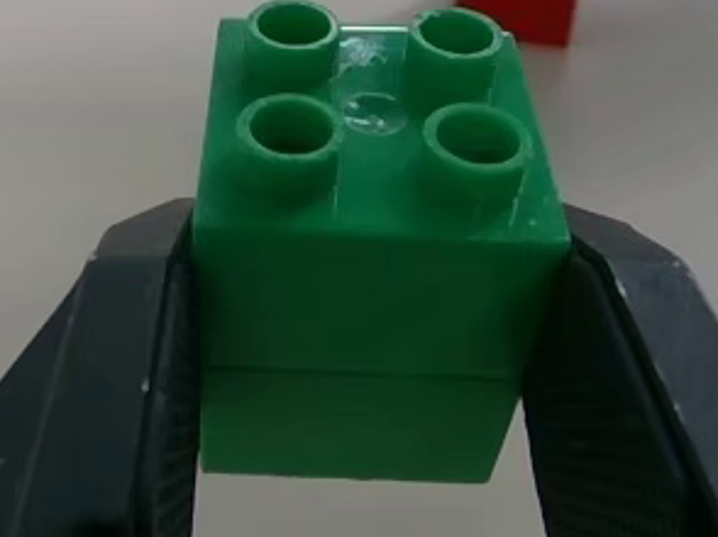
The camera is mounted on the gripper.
How far back from the lens is the point at (453,281), in m?
0.084
Let me know the depth of the point at (299,462). Give it in m.
0.099
What's nearer the camera in this picture, the point at (272,64) or the point at (98,340)?
point at (98,340)
Quick one: depth of the point at (286,208), in m?
0.081
Could you estimate how far the point at (369,172) is from the camera, in m?
0.086
Distance from the point at (369,172) to the point at (453,281), in m?
0.012
